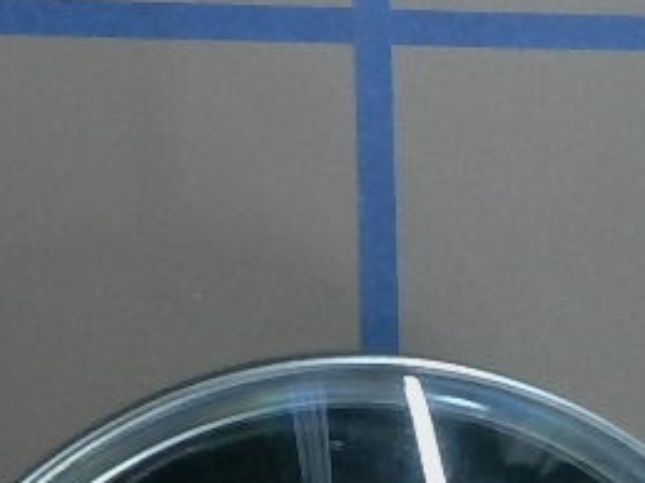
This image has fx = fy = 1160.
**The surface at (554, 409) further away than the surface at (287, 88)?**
no

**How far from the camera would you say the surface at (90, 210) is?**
289 millimeters

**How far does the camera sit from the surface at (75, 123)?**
292 millimeters

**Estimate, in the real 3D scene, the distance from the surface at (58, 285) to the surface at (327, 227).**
68 millimeters

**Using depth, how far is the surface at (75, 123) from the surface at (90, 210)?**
23 millimeters

